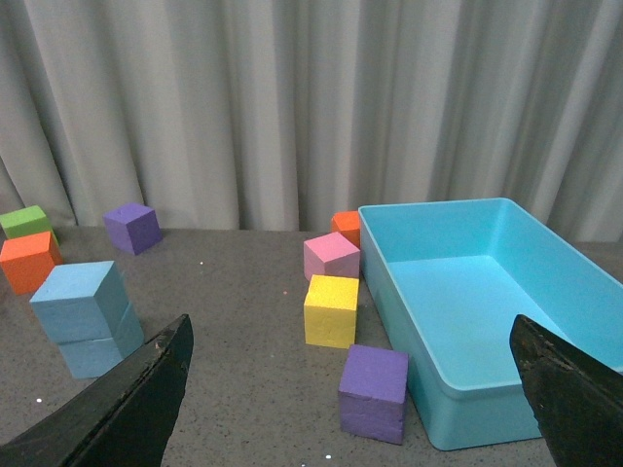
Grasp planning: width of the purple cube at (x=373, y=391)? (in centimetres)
5.8 cm.

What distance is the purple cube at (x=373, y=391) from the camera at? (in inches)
13.4 in.

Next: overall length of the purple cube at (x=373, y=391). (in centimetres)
8.3 cm.

